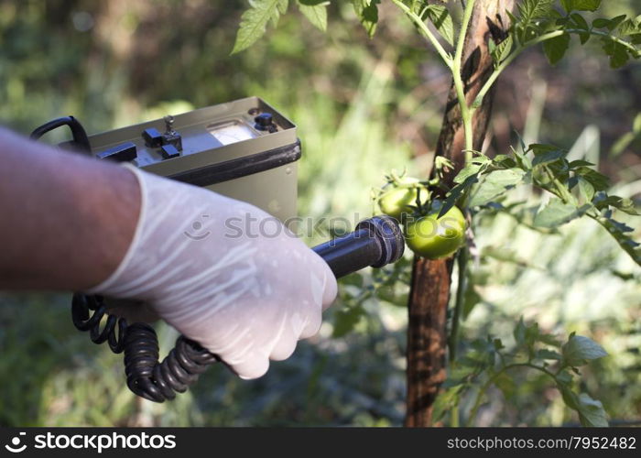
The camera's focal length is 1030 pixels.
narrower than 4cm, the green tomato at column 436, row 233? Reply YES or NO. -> NO
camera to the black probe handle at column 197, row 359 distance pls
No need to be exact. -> It's 91cm away.
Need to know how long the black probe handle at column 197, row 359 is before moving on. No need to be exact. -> That's around 28cm.
